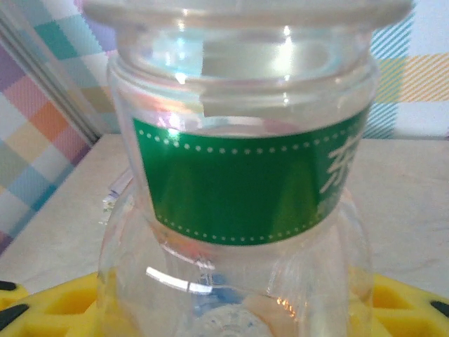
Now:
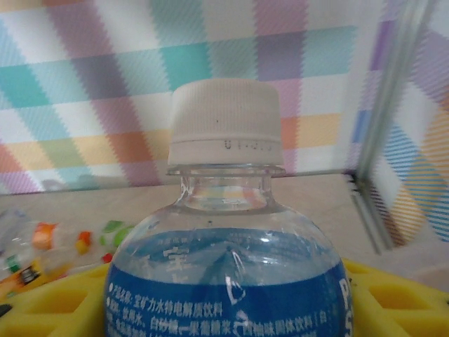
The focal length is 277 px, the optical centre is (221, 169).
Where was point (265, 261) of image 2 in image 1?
moved
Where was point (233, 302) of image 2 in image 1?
moved
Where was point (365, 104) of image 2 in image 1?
out of view
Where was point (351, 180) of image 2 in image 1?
out of view
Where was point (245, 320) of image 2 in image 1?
out of view
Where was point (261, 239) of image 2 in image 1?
moved
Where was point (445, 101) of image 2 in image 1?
out of view
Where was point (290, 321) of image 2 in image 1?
moved
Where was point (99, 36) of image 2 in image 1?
out of view
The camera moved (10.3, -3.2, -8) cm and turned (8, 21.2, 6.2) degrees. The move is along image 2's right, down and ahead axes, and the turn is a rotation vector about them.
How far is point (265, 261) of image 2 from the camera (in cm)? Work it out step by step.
Same point in image 1: it moved, so can't triangulate
Depth ≈ 5.7 cm
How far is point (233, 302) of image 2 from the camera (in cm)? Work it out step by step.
Same point in image 1: it moved, so can't triangulate
Depth ≈ 5.0 cm
